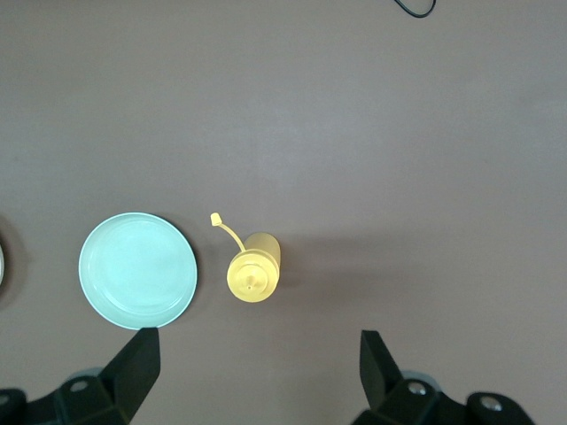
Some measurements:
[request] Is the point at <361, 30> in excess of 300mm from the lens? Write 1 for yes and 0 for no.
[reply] 1
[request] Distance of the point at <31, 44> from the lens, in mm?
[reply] Its depth is about 556mm.
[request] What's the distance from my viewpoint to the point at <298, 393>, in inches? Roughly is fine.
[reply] 24in.
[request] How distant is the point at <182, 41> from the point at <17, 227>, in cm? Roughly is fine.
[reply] Close to 43cm.
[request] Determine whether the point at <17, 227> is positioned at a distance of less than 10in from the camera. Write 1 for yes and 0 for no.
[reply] 0
